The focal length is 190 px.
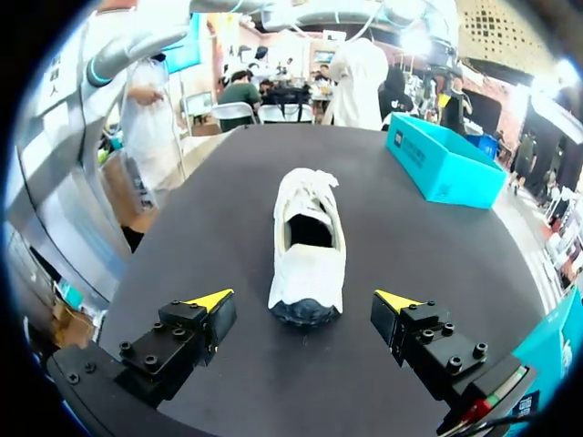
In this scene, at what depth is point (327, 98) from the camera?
2.121 m

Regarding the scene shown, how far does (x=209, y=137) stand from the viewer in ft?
3.835

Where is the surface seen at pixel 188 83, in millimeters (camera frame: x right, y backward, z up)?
(-2106, -2288, 2552)

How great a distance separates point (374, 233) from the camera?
0.327 metres

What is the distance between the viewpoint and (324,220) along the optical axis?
21.7 cm

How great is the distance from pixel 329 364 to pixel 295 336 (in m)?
0.054

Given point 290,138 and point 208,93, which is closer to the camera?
point 290,138

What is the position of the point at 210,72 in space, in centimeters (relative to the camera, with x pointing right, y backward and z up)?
(-198.5, -275.4, 322.3)

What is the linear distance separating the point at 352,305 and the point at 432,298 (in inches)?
5.18

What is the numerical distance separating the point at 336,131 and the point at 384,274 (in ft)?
2.246

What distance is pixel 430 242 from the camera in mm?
310

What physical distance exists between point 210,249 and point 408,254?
1.099ft

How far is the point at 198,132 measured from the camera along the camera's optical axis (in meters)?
2.077

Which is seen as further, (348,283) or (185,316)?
(348,283)

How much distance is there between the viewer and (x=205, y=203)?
382 mm

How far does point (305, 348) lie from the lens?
0.624ft

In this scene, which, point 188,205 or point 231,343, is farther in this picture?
point 188,205

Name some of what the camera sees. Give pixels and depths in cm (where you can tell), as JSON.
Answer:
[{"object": "box", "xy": [442, 164], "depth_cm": 33.6}, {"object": "sneaker", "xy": [307, 244]}]
